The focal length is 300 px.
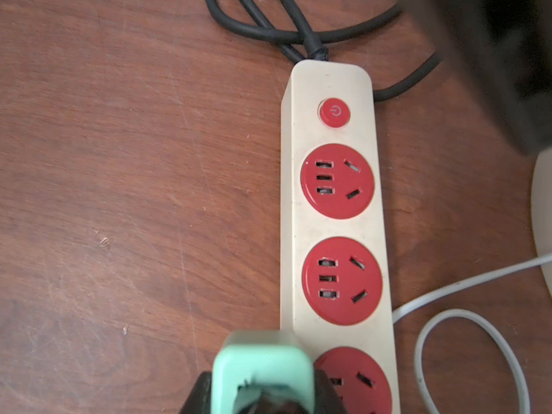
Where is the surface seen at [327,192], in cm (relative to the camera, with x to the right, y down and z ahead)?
(2.3, -0.6, 14.0)

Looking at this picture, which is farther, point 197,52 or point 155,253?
point 197,52

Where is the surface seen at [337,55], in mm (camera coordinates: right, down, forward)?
(39, -91, 200)

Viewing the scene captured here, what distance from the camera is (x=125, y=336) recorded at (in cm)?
14.9

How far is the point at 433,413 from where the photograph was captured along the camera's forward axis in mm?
152

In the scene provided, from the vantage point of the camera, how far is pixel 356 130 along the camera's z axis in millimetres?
154

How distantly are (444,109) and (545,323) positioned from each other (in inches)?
5.11

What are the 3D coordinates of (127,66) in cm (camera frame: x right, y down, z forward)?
(-9.1, -8.0, 18.4)

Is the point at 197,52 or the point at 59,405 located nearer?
the point at 59,405

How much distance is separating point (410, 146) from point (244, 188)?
0.106 metres

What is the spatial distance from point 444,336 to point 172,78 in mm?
209

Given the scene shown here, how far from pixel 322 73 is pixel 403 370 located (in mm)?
152

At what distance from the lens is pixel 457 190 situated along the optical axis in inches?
7.39

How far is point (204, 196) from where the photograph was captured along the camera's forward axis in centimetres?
17.0

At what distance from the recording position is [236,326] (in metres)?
0.155

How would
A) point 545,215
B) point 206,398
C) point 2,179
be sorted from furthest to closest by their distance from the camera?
1. point 545,215
2. point 2,179
3. point 206,398

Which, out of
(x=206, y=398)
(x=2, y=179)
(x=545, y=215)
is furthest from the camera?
(x=545, y=215)

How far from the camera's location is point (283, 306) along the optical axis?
14.1 cm

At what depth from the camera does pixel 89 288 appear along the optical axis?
153mm

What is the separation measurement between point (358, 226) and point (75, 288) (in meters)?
0.146

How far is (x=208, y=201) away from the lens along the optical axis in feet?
0.555

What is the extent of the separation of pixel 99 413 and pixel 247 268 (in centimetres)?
9.7
